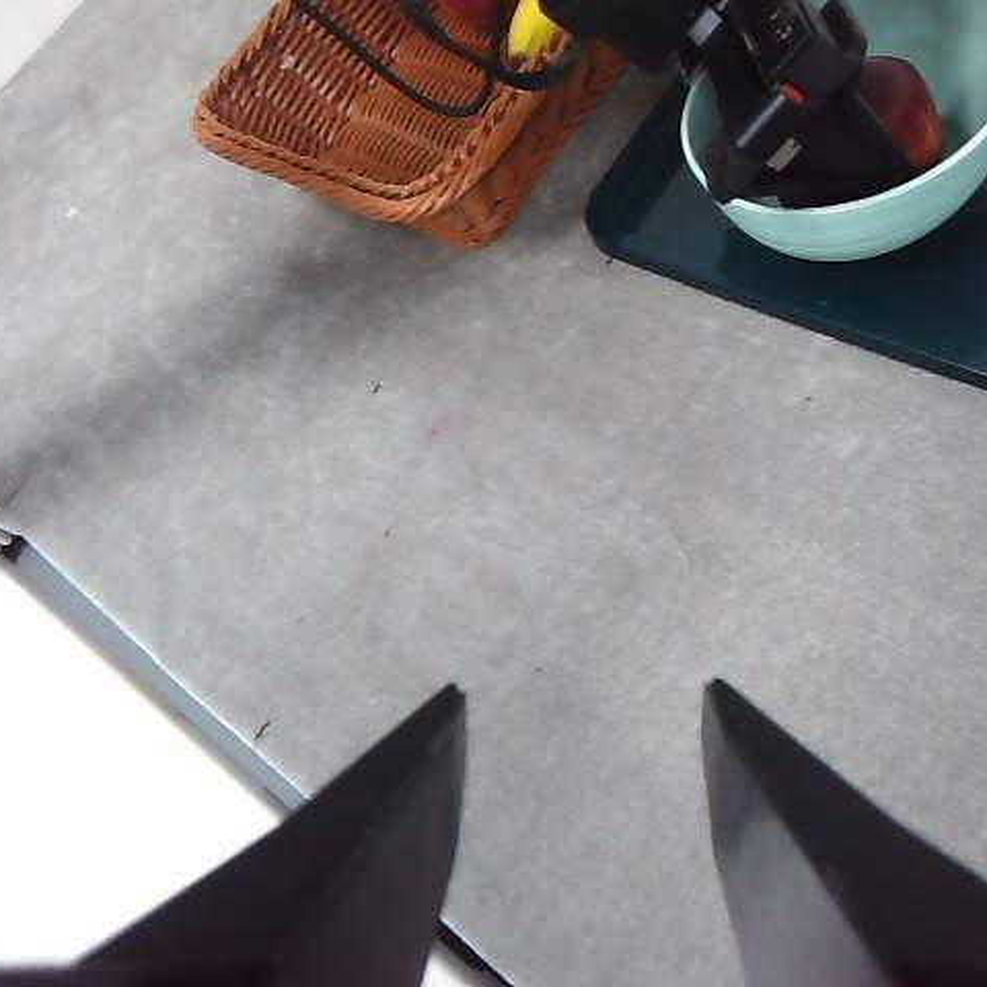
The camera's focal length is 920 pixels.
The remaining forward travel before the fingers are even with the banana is 36cm.
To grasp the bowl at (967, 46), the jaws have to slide right.
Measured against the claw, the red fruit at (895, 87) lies right.
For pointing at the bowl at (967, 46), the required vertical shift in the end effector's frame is up.
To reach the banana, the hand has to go left.
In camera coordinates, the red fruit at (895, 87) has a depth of 32cm.
